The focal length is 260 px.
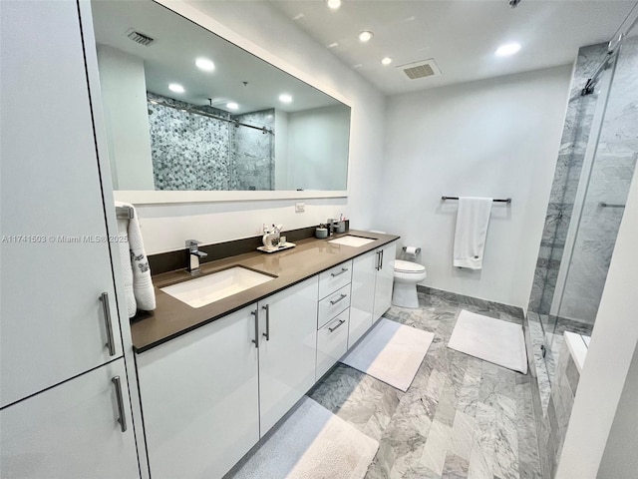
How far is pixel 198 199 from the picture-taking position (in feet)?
4.78

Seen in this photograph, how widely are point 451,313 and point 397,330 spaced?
0.78 m

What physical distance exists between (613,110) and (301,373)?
2804mm

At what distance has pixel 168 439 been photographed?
2.89 ft

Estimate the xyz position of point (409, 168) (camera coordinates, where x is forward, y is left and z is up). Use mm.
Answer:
(3098, -1075, 850)

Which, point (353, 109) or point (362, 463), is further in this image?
point (353, 109)

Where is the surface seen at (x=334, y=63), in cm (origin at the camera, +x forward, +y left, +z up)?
(223, -13, 151)

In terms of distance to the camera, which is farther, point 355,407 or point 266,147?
point 266,147

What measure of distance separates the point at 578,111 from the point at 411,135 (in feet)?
4.58

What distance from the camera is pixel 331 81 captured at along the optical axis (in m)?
2.23

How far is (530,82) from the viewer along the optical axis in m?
2.39

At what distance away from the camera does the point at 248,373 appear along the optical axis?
1109 mm

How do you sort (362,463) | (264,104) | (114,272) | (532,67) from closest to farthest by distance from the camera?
(114,272) < (362,463) < (264,104) < (532,67)

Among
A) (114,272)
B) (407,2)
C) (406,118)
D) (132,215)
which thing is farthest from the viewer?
(406,118)

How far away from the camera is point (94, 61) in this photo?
23.9 inches

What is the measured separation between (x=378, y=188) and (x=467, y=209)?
1027 millimetres

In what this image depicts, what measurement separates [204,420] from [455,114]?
129 inches

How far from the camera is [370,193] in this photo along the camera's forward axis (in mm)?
3127

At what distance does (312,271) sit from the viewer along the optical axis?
1.41m

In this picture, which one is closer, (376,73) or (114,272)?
(114,272)

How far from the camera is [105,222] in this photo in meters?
0.67

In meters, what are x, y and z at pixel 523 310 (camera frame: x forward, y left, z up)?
(2.68, -2.12, -0.74)

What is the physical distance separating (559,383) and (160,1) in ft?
8.72
